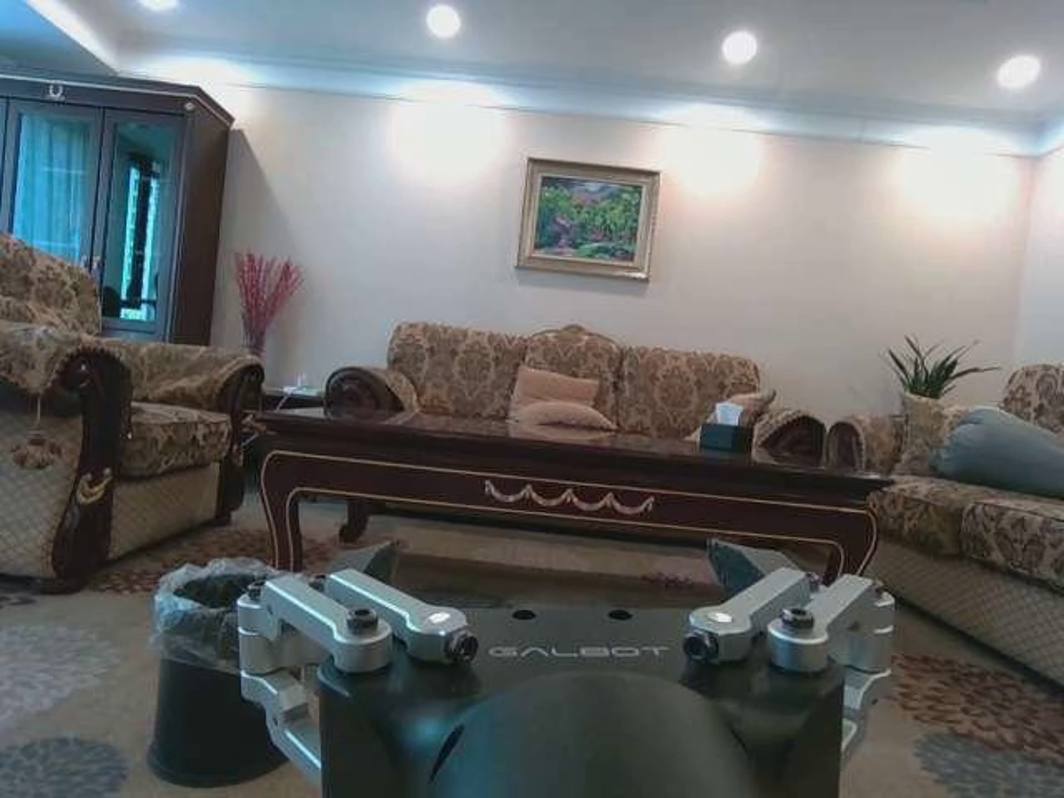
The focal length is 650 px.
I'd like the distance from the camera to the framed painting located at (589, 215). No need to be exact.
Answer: 386 cm
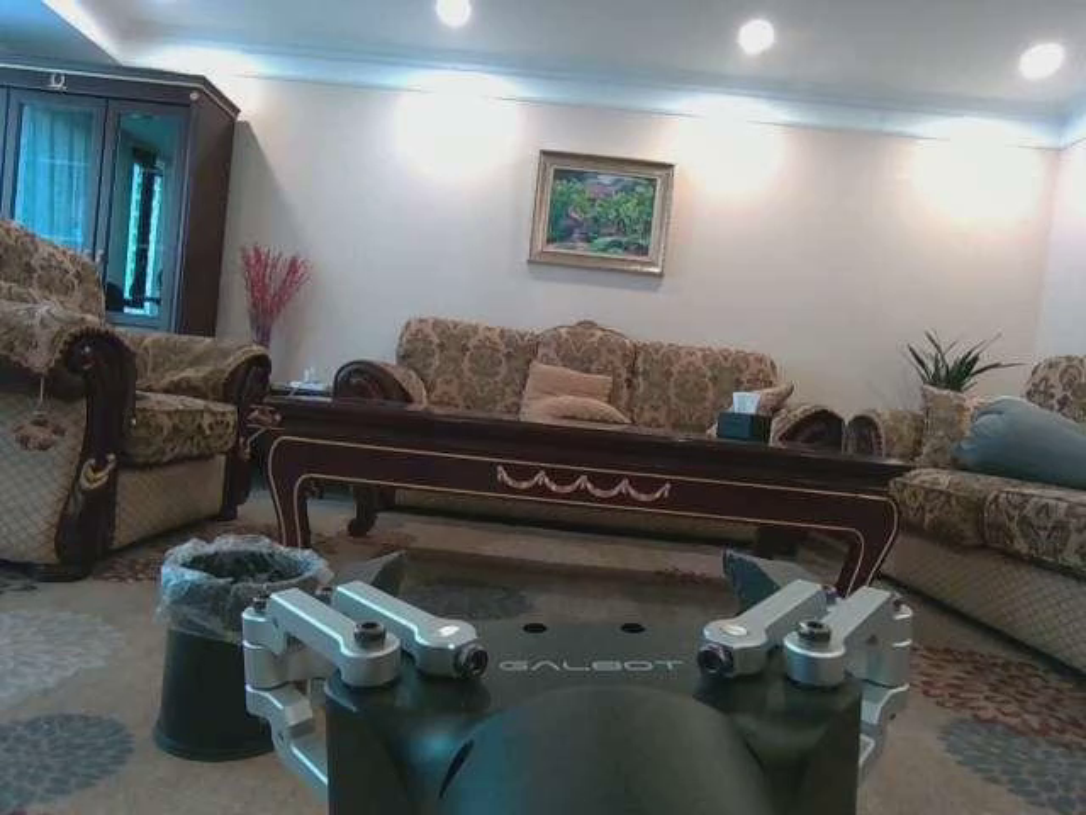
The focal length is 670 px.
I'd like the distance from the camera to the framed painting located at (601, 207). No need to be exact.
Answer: 386 cm
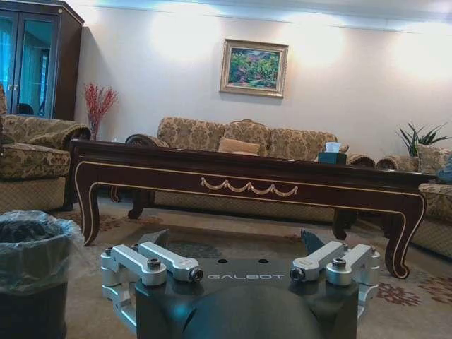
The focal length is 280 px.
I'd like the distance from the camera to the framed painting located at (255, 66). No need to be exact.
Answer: 341 cm
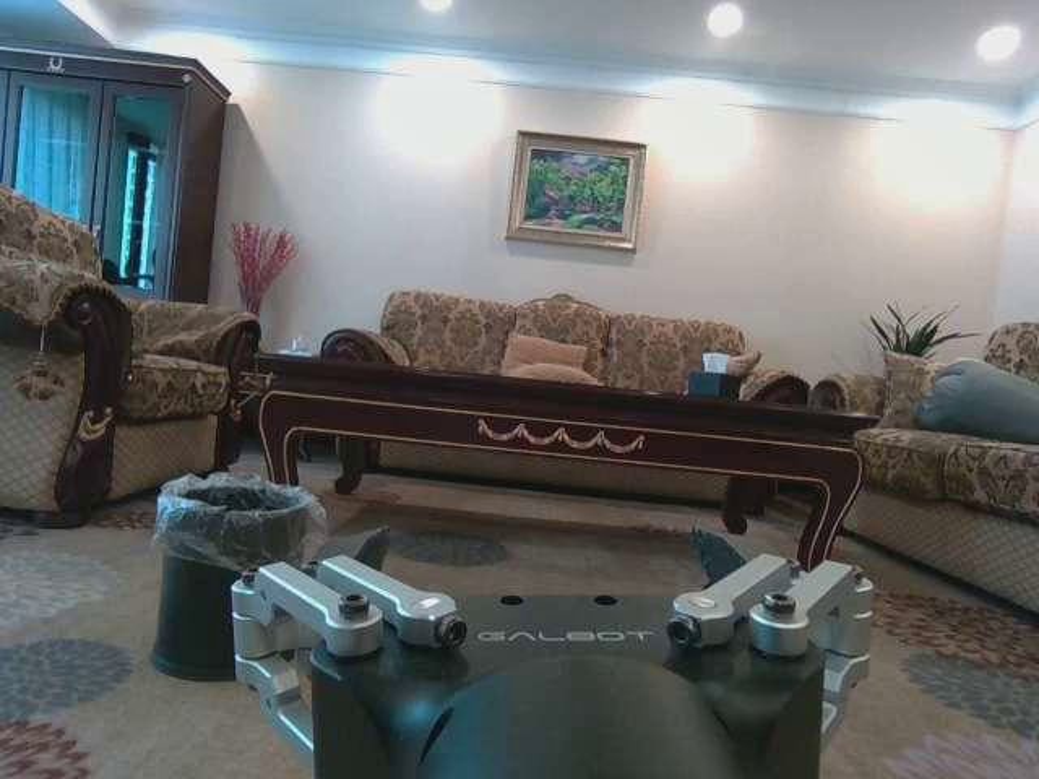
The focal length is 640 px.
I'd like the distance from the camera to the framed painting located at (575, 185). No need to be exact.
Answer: 385 cm
